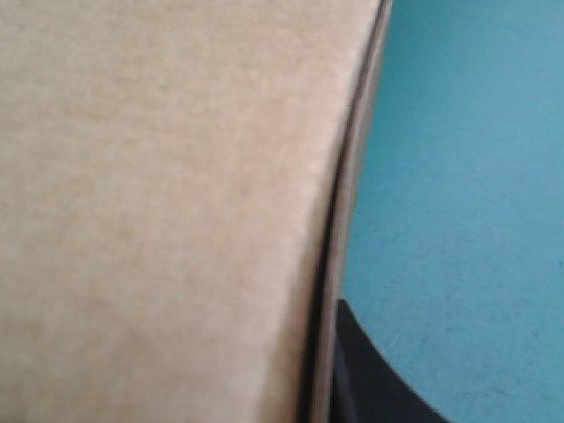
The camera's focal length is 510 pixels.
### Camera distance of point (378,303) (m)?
0.274m.

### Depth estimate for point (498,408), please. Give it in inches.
9.6in.

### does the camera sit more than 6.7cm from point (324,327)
Yes.

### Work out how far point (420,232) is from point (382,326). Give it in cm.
6.0cm.

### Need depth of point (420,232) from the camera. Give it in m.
0.292m.

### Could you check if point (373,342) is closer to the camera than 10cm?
No.

